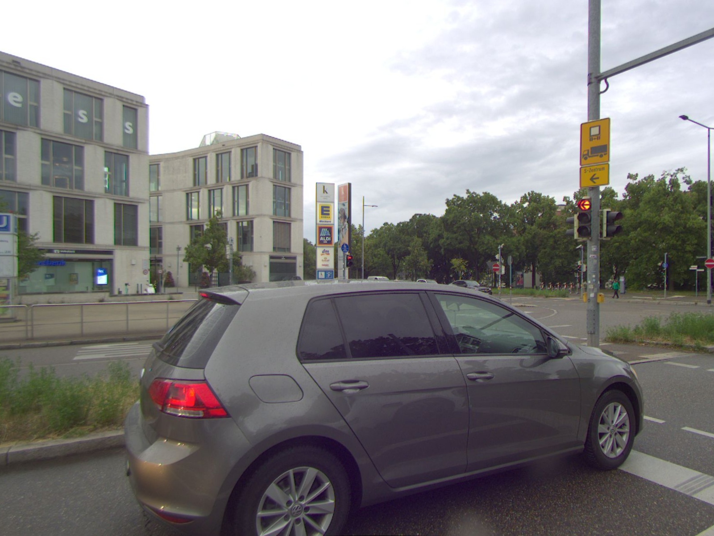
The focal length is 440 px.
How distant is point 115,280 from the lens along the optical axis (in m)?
37.2

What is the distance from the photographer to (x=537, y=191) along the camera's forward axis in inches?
2814

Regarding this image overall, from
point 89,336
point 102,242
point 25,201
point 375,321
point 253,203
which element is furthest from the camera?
point 253,203

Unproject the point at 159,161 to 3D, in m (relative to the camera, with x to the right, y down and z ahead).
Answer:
(-25.23, -13.09, 57.89)

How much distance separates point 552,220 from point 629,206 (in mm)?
13258

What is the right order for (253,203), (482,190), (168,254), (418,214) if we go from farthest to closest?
(418,214)
(482,190)
(168,254)
(253,203)

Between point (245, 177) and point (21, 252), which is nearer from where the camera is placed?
point (21, 252)

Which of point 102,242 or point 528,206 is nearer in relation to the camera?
point 102,242

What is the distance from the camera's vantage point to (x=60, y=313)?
1867 cm

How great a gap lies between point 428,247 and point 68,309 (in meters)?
54.0

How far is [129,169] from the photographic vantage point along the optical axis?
38.1 meters

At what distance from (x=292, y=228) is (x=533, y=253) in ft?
115

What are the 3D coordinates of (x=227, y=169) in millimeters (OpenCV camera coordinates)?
(-15038, -11034, 52133)

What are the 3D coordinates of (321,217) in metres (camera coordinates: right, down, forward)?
(-3.08, -4.35, 39.54)

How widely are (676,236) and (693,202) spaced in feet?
35.2

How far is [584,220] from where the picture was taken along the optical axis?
56.7m

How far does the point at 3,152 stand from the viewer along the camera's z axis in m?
31.9

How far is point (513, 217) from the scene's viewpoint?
5985cm

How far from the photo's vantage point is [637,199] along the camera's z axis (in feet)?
160

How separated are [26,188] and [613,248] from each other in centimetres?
5789

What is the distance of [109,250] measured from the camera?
36815 millimetres

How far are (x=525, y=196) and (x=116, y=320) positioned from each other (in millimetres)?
69039

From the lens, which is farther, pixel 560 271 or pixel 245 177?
pixel 560 271
